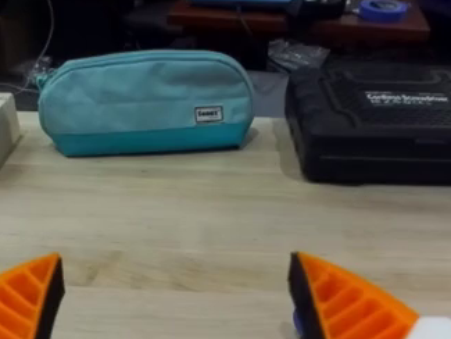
Prompt: teleop here, will the teal pouch fit between the pads at 2.9 inches open?
(A) No
(B) Yes
Response: A

Prompt: The teal pouch at [146, 102] and the black case at [414, 121]: distance?
(A) 10.6 inches
(B) 50.8 inches
(C) 30.2 inches
(D) 17.9 inches
Response: A

Prompt: Let me know the length of the teal pouch.
(A) 19.0 inches
(B) 4.5 inches
(C) 9.3 inches
(D) 38.9 inches
Response: C

Prompt: What's the camera depth reading for the teal pouch?
(A) 21.5 inches
(B) 11.2 inches
(C) 5.9 inches
Response: A

Prompt: depth of the black case
(A) 4.1 inches
(B) 9.0 inches
(C) 19.4 inches
(D) 42.0 inches
Response: C

